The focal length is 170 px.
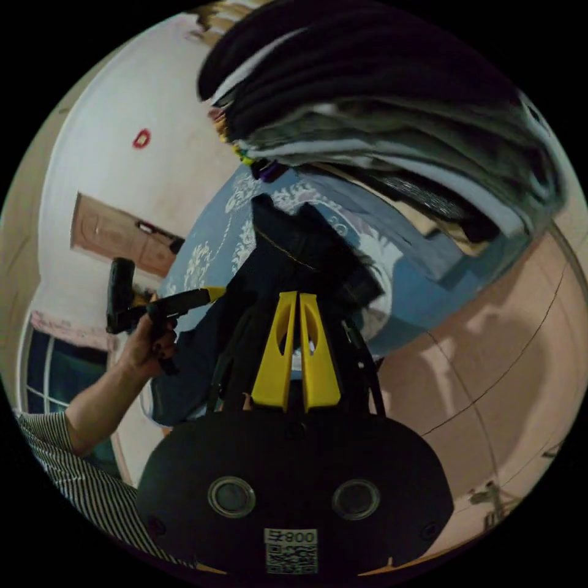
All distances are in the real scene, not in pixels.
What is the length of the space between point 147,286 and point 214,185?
2149mm

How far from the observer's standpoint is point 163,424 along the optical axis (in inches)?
20.85

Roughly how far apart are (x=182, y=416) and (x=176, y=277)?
0.715 metres

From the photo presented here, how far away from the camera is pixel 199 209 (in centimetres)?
196.3

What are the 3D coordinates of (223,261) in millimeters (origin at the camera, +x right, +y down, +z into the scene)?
(-214, -120, 473)

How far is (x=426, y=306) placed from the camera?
0.537 ft

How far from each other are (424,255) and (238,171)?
892 millimetres

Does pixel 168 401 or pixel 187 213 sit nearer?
pixel 168 401

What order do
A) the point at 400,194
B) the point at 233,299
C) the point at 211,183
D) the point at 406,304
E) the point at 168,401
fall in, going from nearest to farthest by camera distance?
the point at 400,194, the point at 406,304, the point at 233,299, the point at 168,401, the point at 211,183

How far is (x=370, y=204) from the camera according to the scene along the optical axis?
16.2cm

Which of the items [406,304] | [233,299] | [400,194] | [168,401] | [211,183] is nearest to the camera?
[400,194]

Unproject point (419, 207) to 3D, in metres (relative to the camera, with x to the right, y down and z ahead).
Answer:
(0.097, -0.074, 0.104)

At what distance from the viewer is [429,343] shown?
57.0cm

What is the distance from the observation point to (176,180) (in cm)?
154.4

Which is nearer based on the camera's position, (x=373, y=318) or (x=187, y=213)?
(x=373, y=318)

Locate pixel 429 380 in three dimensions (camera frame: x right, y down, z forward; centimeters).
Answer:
(53.4, 31.6, 53.2)

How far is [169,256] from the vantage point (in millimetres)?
2313

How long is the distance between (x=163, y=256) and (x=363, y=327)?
10.293 ft

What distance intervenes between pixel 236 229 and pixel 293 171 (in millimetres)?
233

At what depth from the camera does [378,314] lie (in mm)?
191

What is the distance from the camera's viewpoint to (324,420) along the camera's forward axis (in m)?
0.048

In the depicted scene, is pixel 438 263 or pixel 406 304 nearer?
pixel 438 263

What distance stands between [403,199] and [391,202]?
1.9 cm
